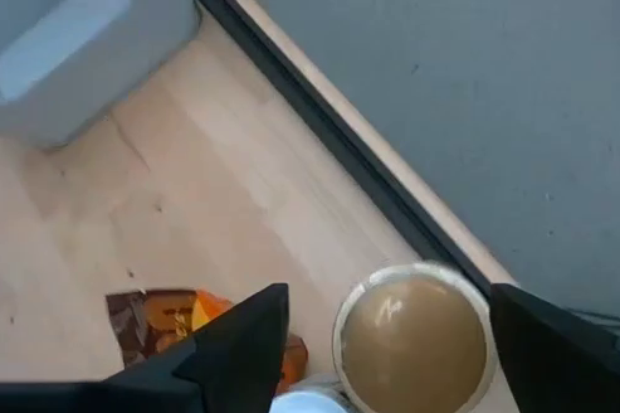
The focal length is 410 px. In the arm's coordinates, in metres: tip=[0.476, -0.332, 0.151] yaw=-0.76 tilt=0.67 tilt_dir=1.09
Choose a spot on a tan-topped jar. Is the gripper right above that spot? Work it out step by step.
Tan-topped jar: at (415, 340)
Where the gripper would land: (404, 310)
Offset right in the image ≈ 0.003 m
Offset up in the image ≈ -0.011 m
Image right, in the arm's axes = (cos(yaw), sin(yaw)) = (cos(-0.76), sin(-0.76)) = (0.725, -0.689)
Image up, in the arm's axes = (-sin(yaw), cos(yaw)) = (0.689, 0.725)
Move = offset right · image right + offset up · image up = 0.003 · (0.725, -0.689) + (-0.011) · (0.689, 0.725) = (-0.005, -0.010) m
Goal = tip + move = (0.476, -0.332) + (-0.005, -0.010) = (0.471, -0.342) m
Distance to move = √((-0.005)² + (-0.010)²) = 0.011 m
Lined up (within 0.02 m)? 0.011 < 0.02, so yes
